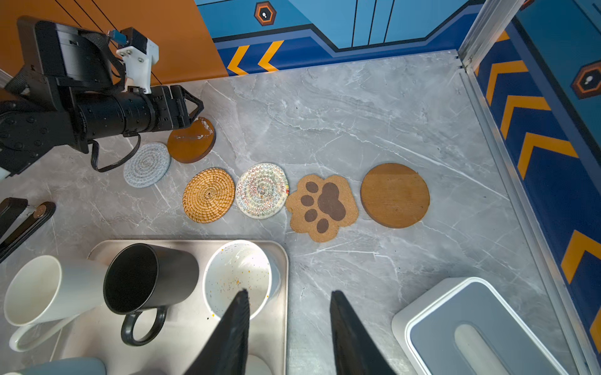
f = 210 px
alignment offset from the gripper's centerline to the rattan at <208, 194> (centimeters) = 16.3 to the left, 12.2 down
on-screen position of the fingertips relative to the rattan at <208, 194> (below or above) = below
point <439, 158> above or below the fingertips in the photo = above
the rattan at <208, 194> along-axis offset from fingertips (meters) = 0.301
